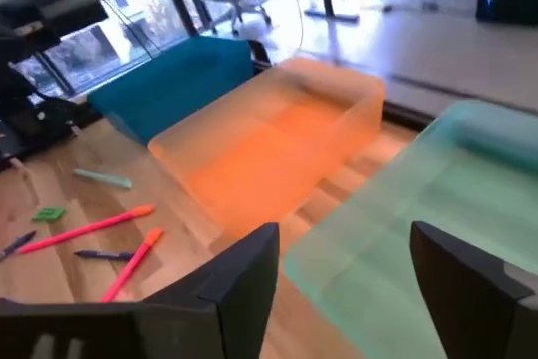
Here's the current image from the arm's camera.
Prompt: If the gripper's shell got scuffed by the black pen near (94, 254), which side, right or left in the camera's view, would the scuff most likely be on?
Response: Left.

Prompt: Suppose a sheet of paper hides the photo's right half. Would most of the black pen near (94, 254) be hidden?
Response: No.

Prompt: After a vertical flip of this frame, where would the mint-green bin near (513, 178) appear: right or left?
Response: Right.

